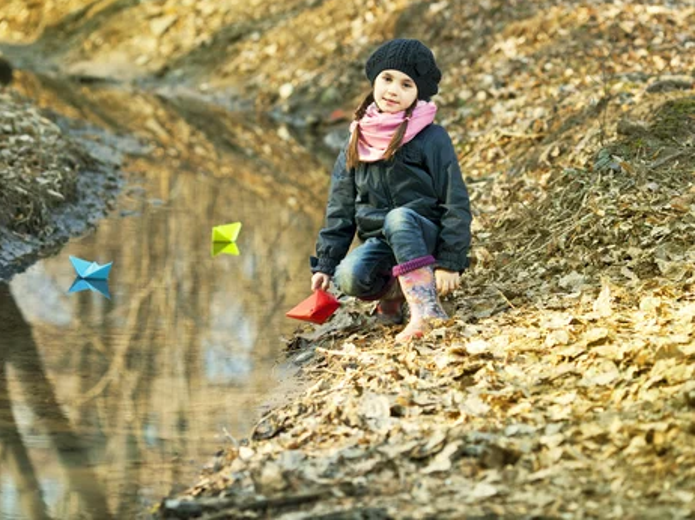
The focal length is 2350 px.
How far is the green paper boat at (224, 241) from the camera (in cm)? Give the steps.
Edges: (234, 222), (234, 255)
True size ~ 27.0 cm
Size in pixels = 255 - 222 = 33 px
Distance from the camera = focal length * true size / size in pixels = 2350 * 27.0 / 33 = 1922.7 cm
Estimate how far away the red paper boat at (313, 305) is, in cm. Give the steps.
Edges: (294, 319), (330, 292)
True size ~ 23.8 cm
Size in pixels = sqrt((330 - 294)**2 + (319 - 292)**2) = 45 px
Distance from the camera = focal length * true size / size in pixels = 2350 * 23.8 / 45 = 1242.9 cm
